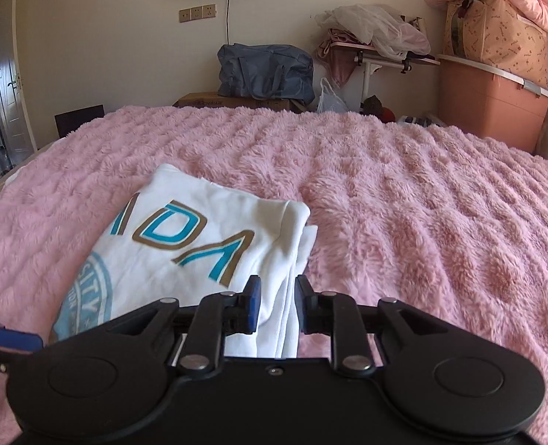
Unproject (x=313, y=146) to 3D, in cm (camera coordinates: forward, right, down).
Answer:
(56.2, 8.3, -16.1)

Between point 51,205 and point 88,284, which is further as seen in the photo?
point 51,205

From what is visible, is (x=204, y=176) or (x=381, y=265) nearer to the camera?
(x=381, y=265)

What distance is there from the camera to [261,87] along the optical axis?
4.335ft

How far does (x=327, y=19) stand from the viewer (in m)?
1.013

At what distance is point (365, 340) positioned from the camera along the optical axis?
6.4cm

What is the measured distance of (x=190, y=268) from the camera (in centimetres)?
24.1

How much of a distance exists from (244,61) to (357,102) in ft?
2.157

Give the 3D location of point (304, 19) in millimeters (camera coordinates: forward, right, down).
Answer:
(1231, 173, -1145)

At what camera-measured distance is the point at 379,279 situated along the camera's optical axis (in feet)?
0.872

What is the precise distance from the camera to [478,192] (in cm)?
39.6

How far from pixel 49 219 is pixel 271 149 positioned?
1.432 ft

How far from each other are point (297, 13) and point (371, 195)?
1.414 metres

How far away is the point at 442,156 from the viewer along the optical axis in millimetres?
513

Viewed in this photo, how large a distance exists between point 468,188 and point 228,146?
48.2 centimetres

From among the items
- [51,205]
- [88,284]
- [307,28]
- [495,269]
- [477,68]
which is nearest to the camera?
[88,284]

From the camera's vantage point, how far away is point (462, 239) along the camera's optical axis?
292mm

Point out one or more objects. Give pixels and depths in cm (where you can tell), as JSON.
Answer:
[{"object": "grey bag", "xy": [264, 71], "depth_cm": 128.5}, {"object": "salmon storage bin", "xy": [492, 102], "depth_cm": 75.0}, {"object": "patterned bag", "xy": [496, 42]}, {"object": "small folding table", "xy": [378, 55]}]
